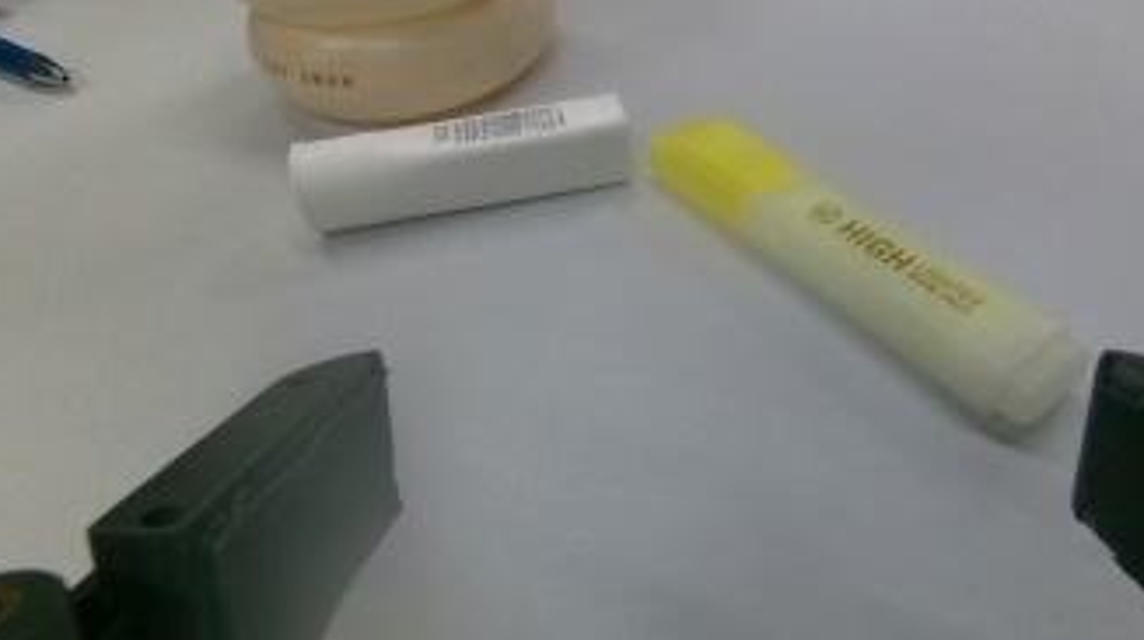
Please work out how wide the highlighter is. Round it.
1 inch
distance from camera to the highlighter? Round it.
6 inches
